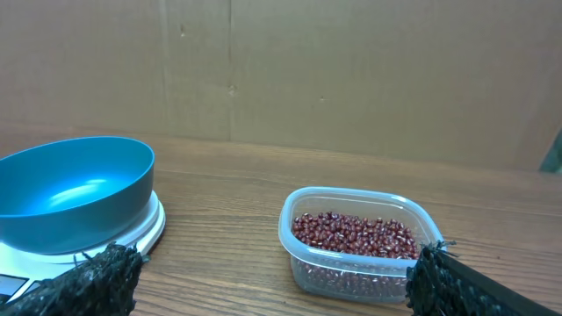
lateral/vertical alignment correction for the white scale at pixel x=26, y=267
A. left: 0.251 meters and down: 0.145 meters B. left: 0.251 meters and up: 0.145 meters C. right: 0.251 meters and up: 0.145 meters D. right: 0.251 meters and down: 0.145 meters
A.
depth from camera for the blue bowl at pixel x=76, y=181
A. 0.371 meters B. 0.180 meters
A.
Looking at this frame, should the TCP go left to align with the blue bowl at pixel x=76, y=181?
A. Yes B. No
A.
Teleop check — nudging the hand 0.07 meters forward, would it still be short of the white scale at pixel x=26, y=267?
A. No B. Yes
B.
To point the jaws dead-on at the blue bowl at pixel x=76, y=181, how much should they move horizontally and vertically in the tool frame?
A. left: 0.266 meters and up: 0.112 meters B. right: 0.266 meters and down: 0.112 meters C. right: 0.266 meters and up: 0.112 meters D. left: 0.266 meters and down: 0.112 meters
D.
